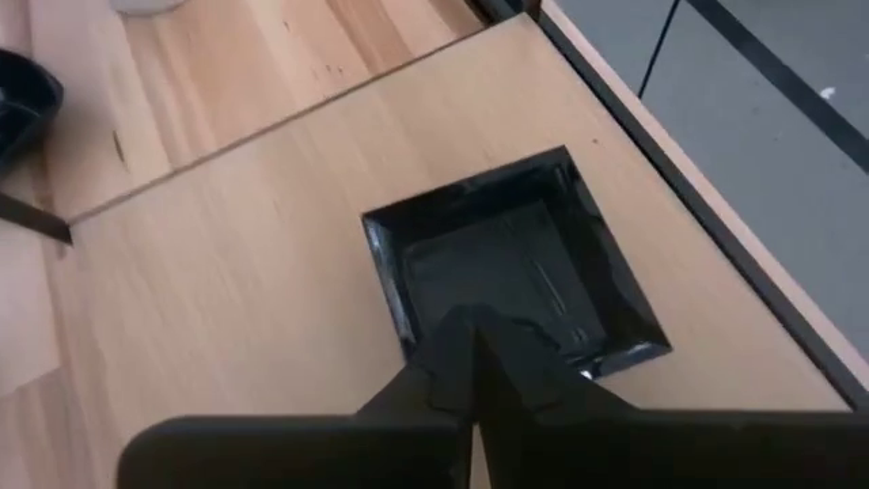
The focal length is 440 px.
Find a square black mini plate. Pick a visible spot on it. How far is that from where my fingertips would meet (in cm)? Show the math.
Where the fingertips would meet: at (474, 321), depth ~ 10.9 cm
Square black mini plate: at (523, 258), depth ~ 13.2 cm
Ahead = object depth - fingertip depth = 13.2 - 10.9 = 2.3 cm
Right of the fingertips ~ 1.7 cm
Down from the fingertips ~ -1.5 cm
Total distance = sqrt(ahead**2 + right**2 + down**2) = sqrt(2.3**2 + 1.7**2 + (-1.5)**2) = 3.2 cm
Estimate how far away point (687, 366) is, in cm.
12.6
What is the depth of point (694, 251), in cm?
13.8
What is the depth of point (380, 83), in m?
0.17
